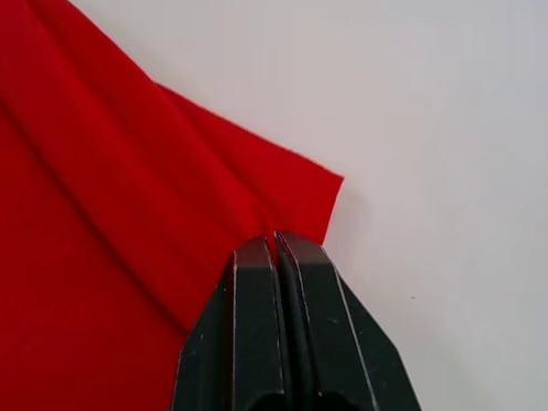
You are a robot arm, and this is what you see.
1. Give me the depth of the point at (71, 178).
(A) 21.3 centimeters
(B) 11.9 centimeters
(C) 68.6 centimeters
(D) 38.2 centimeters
B
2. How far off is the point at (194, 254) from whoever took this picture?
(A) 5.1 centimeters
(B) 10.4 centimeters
B
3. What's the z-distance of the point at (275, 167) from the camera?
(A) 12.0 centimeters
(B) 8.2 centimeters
A
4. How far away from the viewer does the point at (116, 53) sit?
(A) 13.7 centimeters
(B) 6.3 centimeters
A
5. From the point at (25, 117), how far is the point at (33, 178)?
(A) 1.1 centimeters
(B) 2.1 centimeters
B
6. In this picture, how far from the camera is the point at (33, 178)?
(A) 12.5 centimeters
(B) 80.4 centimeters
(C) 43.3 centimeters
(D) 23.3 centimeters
A
